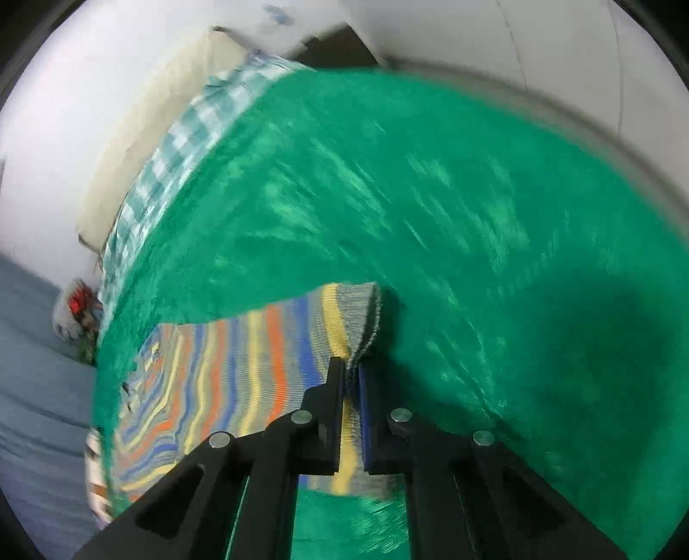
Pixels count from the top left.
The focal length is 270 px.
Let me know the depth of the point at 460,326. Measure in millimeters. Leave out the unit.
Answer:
104
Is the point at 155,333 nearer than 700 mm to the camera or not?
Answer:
Yes
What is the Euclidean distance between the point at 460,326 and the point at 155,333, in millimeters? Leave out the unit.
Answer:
392
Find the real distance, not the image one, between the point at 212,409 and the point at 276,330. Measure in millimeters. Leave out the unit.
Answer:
100
